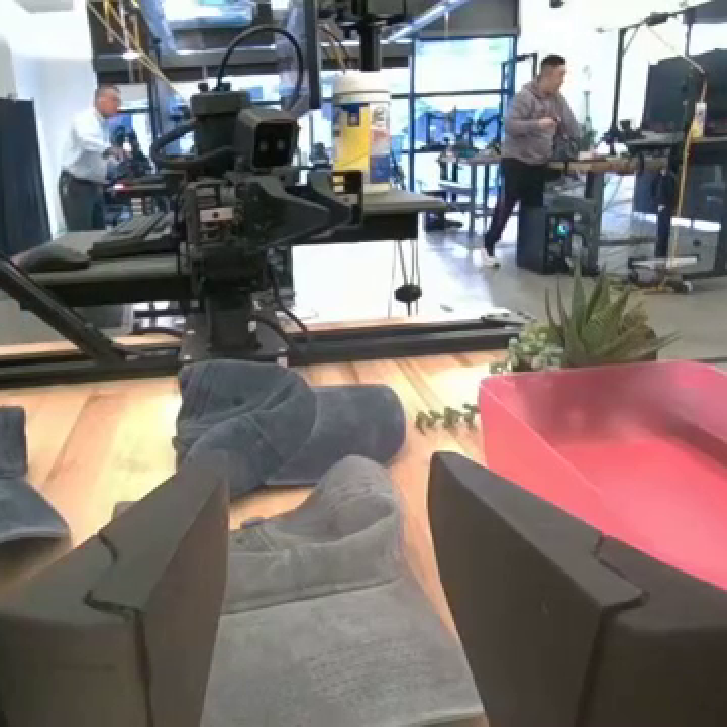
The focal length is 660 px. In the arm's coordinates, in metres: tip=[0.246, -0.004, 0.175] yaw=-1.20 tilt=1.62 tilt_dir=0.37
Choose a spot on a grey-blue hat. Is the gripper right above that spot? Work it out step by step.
Grey-blue hat: at (267, 421)
Where the gripper would land: below the image
Error right in the image ≈ -0.022 m
Error up in the image ≈ 0.359 m
Image right, in the arm's axes = (cos(yaw), sin(yaw)) = (cos(-1.20), sin(-1.20)) = (0.362, -0.932)
Image up, in the arm's axes = (-sin(yaw), cos(yaw)) = (0.932, 0.362)
Move = error right × image right + error up × image up = -0.022 × (0.362, -0.932) + 0.359 × (0.932, 0.362) = (0.327, 0.150) m
Goal = tip + move = (0.246, -0.004) + (0.327, 0.150) = (0.573, 0.146) m
Length of the move = √(0.327² + 0.150²) = 0.360 m
Lined up (within 0.02 m)? 0.360 ≥ 0.02, so no
